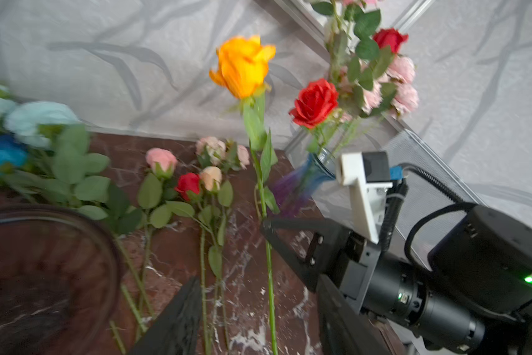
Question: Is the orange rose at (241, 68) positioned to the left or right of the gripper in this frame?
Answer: Left

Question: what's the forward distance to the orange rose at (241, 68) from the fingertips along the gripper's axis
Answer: ~0.196 m

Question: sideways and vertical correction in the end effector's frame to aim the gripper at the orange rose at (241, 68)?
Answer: 0.015 m left / 0.074 m up

